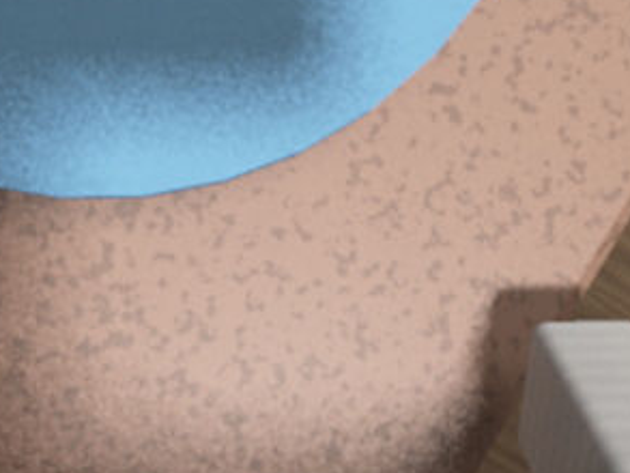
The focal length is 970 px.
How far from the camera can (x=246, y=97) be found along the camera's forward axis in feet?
0.325

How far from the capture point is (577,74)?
4.24 inches

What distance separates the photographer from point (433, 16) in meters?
0.102

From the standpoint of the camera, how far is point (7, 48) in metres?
0.096

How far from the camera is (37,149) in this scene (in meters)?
0.096

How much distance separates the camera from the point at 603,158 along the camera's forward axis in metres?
0.108

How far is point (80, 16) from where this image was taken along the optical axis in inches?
3.82

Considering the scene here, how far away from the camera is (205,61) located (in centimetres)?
9.9

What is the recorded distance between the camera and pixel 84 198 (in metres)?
0.100
